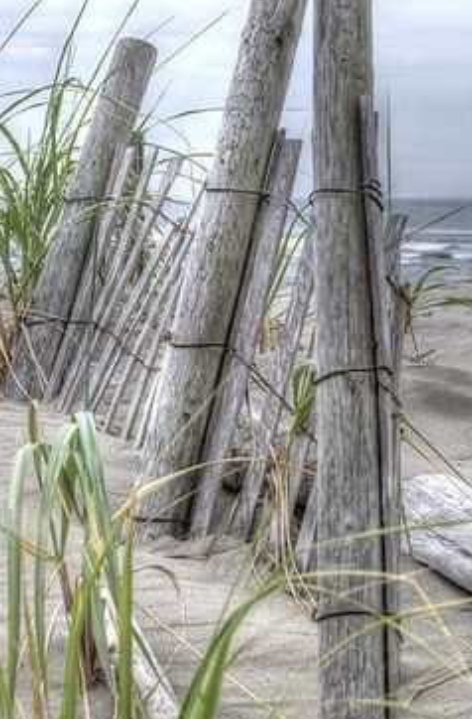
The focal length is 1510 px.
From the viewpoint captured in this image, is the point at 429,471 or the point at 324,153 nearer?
the point at 324,153

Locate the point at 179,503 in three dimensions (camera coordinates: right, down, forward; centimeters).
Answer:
(-14, 37, 392)

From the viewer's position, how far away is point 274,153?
13.2 ft

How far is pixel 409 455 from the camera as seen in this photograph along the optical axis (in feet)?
15.5

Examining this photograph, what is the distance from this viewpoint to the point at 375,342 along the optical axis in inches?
109

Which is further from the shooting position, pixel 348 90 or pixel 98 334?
pixel 98 334

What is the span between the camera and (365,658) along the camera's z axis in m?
2.74

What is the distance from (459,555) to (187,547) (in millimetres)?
709

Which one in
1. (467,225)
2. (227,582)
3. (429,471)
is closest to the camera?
(227,582)

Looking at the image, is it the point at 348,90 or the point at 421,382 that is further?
the point at 421,382

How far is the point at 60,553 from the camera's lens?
2249mm

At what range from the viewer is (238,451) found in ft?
13.7

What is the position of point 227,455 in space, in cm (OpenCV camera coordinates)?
(-2, 25, 399)

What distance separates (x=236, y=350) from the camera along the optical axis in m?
3.94

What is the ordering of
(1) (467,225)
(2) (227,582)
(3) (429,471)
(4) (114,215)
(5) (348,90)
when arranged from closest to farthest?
(5) (348,90)
(2) (227,582)
(3) (429,471)
(4) (114,215)
(1) (467,225)

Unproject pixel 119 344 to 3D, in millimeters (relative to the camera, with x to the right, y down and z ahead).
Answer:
(-378, -50, 4953)

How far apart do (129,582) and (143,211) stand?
3.60 meters

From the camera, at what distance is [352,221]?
9.03 ft

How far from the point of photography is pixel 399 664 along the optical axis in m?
2.91

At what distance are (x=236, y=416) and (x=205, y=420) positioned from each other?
9 centimetres

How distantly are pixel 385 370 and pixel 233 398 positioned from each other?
3.91 ft

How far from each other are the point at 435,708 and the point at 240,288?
1.38 meters

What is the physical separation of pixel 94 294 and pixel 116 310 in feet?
0.51
